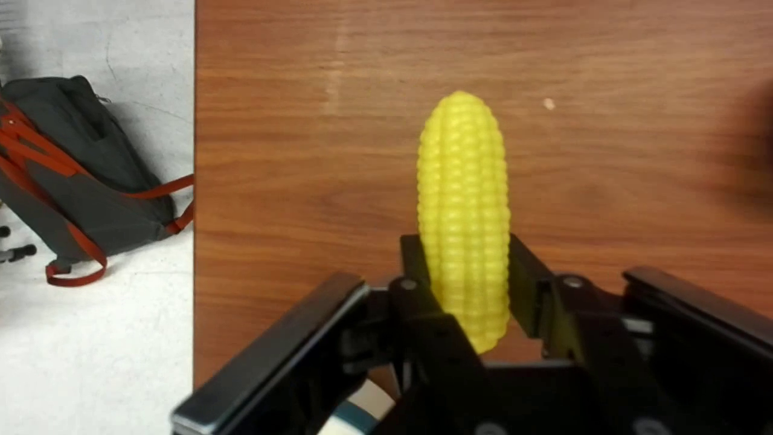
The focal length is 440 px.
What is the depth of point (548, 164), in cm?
23.0
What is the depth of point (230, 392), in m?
0.087
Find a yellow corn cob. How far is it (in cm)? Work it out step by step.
Position in the image: (462, 168)
Edges: (418, 222), (509, 221)
Size in the image = √((509 - 418)² + (222 - 221)²) = 91 px
Real size ≈ 3.1 cm
Depth = focal length × real size / size in the image = 440 × 3.1 / 91 = 15.0 cm
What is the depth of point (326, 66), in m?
0.238
